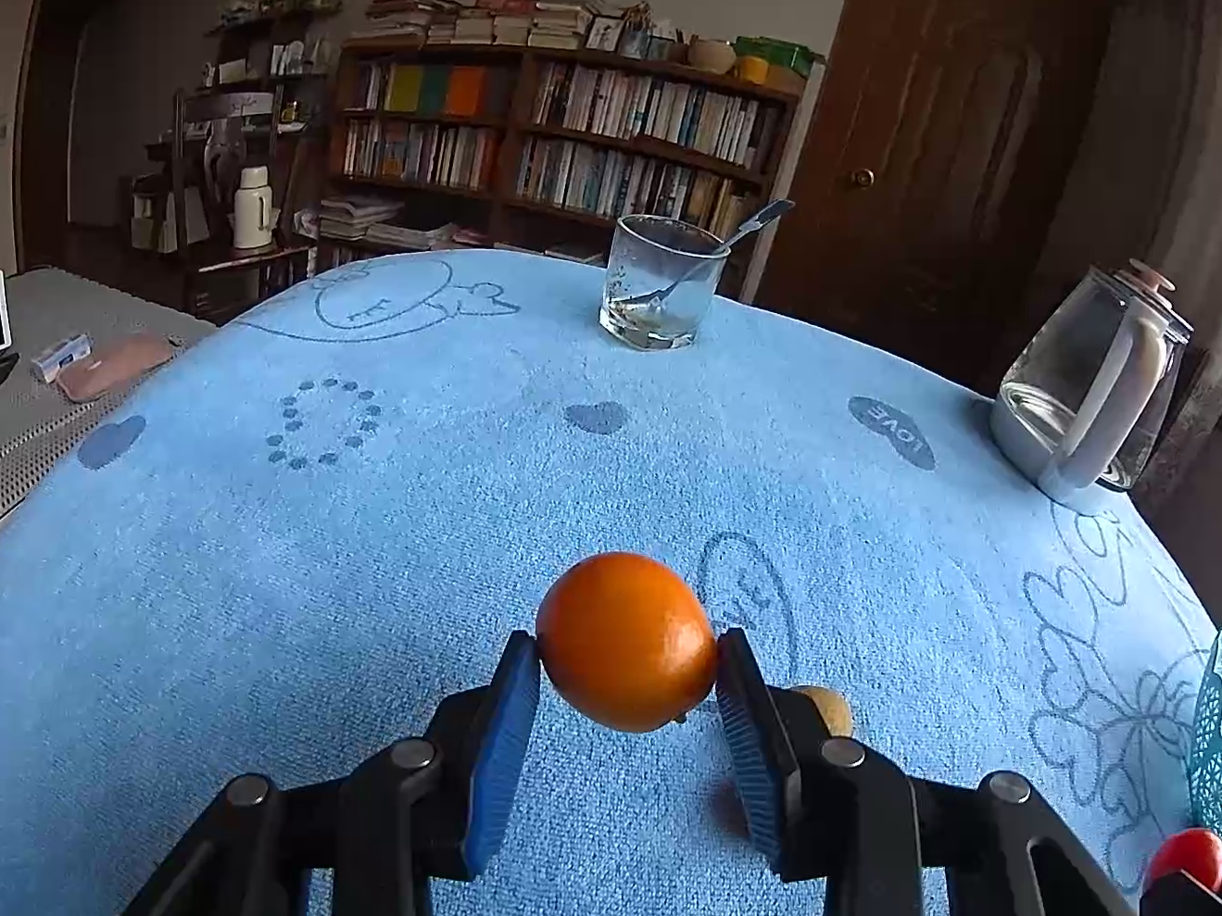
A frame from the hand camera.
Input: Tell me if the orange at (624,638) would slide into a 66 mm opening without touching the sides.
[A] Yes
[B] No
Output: A
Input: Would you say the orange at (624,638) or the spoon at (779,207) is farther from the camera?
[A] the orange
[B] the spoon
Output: B
